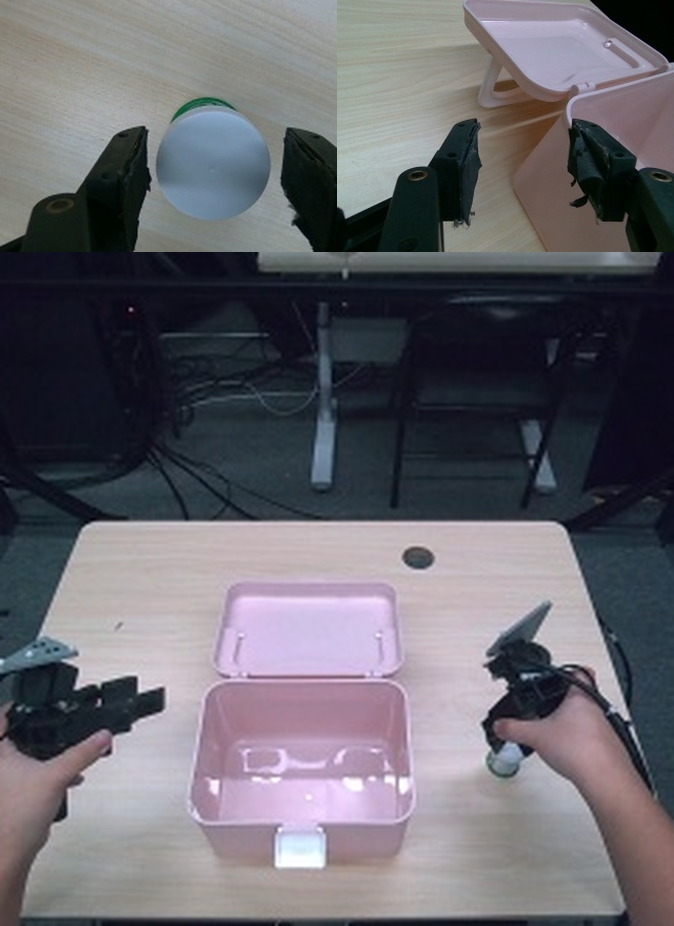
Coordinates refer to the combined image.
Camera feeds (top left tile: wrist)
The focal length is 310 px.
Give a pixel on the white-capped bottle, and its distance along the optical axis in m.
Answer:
[213,164], 0.088 m

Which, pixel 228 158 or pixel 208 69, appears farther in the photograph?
pixel 208 69

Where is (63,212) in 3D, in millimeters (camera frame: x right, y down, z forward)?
(-22, 18, 67)

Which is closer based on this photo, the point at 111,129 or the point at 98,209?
the point at 98,209

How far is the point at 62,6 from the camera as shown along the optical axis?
155 mm

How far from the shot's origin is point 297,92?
152mm

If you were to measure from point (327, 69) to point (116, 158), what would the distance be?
11.9 centimetres

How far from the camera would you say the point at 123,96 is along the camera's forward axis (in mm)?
160

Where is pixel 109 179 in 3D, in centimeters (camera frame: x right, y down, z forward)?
(-1.3, 1.3, 7.3)

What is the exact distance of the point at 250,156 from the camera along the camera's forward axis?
87 mm

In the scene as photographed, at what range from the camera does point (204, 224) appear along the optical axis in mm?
168

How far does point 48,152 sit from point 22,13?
71mm

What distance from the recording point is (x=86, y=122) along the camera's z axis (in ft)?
0.539

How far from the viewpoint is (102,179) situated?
0.073m

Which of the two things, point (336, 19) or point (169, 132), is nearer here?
point (169, 132)

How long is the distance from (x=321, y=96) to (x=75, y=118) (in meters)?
0.126

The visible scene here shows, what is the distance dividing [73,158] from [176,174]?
9.4 centimetres

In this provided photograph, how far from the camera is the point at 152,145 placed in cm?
16.4
